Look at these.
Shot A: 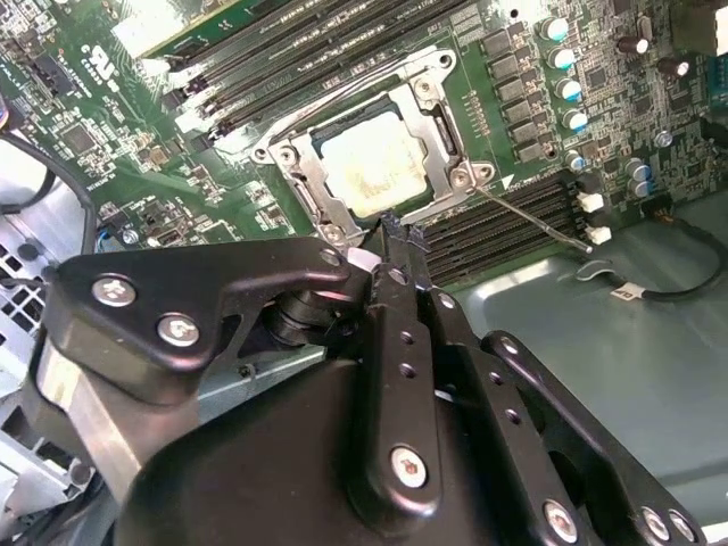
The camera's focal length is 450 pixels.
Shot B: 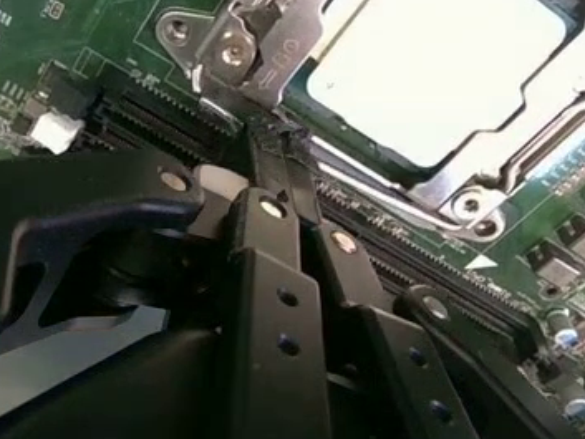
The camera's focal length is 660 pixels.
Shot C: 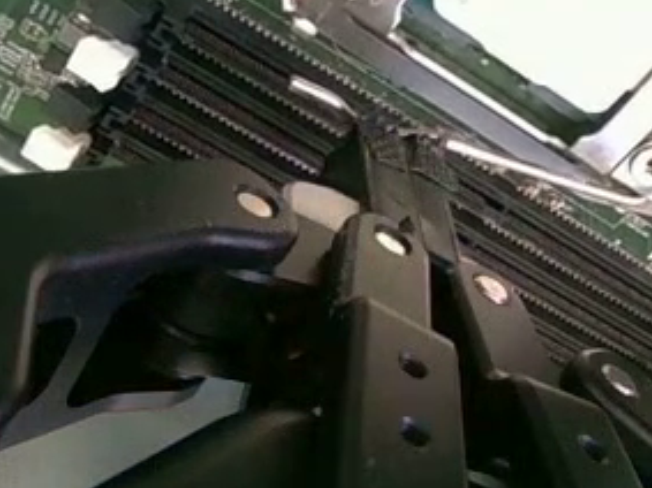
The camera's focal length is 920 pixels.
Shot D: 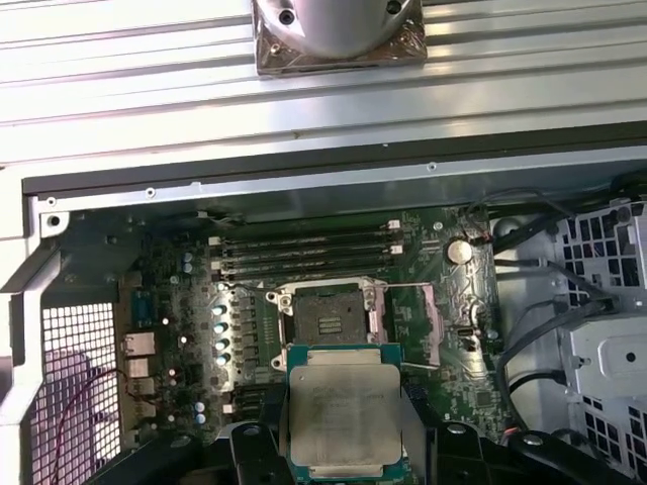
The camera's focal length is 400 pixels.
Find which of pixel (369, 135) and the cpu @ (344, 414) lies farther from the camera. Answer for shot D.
pixel (369, 135)
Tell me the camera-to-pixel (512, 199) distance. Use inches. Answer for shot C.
about 6.9 in
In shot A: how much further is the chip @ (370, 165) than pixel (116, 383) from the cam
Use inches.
about 5.7 in
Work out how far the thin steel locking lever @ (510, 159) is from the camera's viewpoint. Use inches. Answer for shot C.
about 6.9 in
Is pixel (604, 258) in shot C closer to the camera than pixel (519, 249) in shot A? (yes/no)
yes
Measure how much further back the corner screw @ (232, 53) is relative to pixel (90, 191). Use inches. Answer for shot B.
about 1.9 in
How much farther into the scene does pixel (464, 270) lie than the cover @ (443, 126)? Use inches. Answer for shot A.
about 1.8 in
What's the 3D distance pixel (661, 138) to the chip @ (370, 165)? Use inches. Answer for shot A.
about 5.4 in
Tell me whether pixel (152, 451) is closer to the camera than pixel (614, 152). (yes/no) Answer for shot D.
yes
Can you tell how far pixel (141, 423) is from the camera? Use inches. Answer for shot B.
about 2.7 in
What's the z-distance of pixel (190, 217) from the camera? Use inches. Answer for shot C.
about 4.0 in
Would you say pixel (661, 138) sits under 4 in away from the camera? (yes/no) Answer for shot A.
no
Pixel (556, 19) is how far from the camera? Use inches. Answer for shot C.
about 5.9 in
